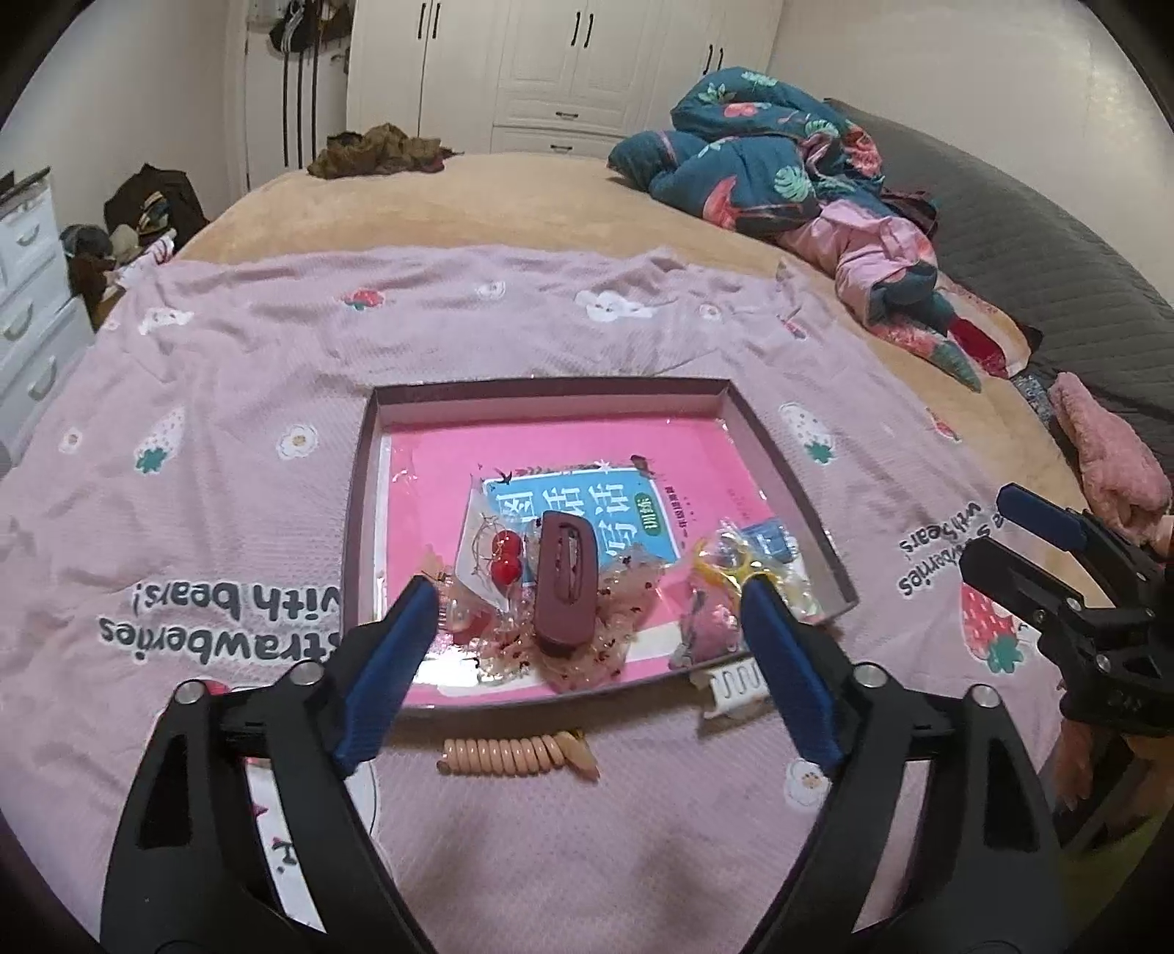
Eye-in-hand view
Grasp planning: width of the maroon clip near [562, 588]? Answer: approx. 0.033 metres
